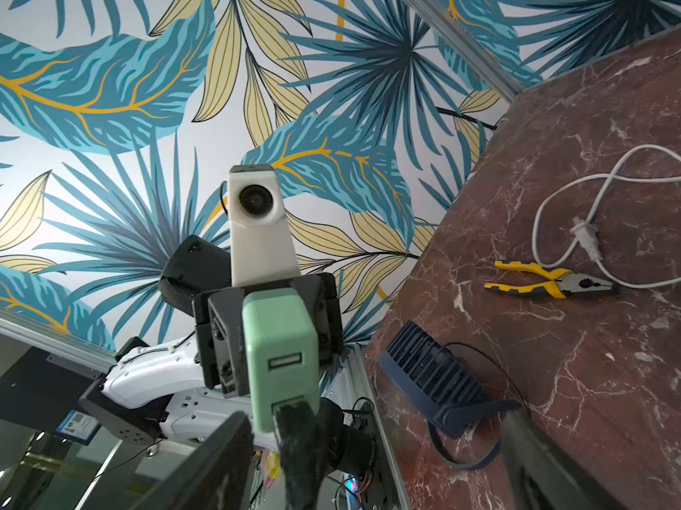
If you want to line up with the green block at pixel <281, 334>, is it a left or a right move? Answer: Left, no doubt.
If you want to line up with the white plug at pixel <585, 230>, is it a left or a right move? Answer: Right, no doubt.
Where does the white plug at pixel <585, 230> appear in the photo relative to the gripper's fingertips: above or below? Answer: The white plug at pixel <585, 230> appears above the gripper's fingertips in the photo.
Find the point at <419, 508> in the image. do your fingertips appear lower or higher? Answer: The fingertips are higher in the image.
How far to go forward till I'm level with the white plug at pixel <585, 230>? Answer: The white plug at pixel <585, 230> is 26.9 cm ahead.
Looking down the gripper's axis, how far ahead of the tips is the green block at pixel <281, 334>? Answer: Estimated 2.3 cm.
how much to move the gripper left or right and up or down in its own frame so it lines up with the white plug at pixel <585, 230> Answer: In the gripper frame, pointing the fingers straight at the white plug at pixel <585, 230> calls for a shift of 24.9 cm right and 4.2 cm down.
